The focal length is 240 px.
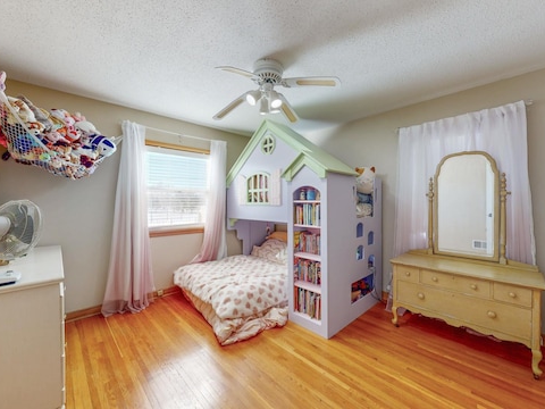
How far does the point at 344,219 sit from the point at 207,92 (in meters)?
1.85

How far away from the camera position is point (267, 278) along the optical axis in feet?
8.73

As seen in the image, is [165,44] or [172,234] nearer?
[165,44]

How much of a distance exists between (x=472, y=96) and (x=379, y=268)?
2022 mm

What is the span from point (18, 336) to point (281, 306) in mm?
1969

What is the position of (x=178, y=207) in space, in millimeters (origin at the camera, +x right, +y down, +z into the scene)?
(-1233, 36, 3217)

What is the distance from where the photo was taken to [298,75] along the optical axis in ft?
6.84

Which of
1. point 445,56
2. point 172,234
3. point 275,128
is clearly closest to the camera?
point 445,56

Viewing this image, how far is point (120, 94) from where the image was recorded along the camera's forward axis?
2481 mm

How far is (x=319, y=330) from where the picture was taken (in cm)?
219

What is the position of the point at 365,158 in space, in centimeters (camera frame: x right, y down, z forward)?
(120, -59, 310)

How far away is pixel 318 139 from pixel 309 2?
7.94ft

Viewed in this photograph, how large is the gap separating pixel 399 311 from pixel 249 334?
1572 millimetres

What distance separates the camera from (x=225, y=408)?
4.70 ft

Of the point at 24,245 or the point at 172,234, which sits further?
the point at 172,234

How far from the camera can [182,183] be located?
127 inches

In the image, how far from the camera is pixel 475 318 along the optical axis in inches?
72.8

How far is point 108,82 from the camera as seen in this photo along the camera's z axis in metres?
2.23

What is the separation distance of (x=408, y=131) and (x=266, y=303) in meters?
2.39

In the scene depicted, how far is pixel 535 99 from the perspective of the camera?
1969mm

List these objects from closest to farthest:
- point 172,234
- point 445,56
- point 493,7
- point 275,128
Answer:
point 493,7 < point 445,56 < point 275,128 < point 172,234

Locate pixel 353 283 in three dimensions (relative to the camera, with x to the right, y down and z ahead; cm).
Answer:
(88, 85, 258)
